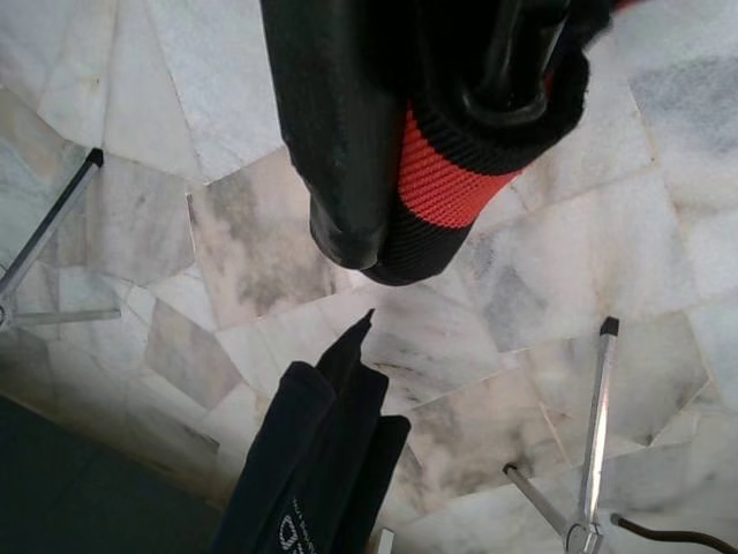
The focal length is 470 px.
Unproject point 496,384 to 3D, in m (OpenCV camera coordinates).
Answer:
(0.234, 0.210, 0.856)

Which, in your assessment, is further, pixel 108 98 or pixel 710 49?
pixel 108 98

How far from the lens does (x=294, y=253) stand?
866mm

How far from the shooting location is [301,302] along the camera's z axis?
35.37 inches

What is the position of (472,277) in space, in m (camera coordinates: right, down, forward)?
(0.177, 0.012, 0.800)

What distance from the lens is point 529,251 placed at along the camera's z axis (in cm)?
76.5

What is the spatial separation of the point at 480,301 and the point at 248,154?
49.2 centimetres

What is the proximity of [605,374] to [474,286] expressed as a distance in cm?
26.6

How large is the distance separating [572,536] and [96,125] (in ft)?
3.58

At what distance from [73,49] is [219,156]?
331 millimetres

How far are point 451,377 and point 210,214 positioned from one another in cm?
54.9

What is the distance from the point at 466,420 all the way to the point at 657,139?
1.884ft

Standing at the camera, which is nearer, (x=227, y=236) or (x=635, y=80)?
(x=635, y=80)

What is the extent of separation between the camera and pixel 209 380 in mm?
931

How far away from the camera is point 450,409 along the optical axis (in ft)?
2.94

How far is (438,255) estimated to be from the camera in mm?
69

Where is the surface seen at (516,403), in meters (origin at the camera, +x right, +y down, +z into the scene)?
(0.272, 0.246, 0.861)

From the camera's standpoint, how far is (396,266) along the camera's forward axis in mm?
76

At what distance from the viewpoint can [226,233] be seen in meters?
0.90

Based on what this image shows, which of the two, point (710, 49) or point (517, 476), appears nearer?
point (710, 49)

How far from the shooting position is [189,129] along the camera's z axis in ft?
2.83
